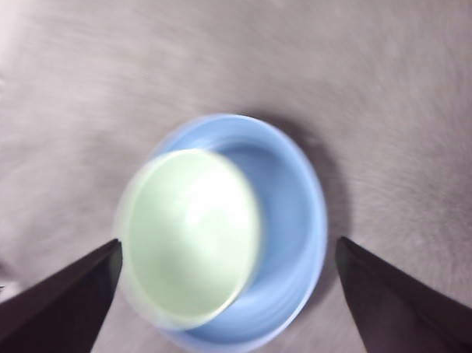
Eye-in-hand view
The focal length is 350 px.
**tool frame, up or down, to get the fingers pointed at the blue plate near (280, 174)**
down

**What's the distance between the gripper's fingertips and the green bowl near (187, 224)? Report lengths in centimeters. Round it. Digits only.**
21

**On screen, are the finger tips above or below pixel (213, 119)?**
below

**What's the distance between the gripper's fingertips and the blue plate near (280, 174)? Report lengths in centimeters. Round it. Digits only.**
17

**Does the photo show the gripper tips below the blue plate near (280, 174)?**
yes

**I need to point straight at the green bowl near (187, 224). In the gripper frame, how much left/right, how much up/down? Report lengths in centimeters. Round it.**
4 to the left / 10 down

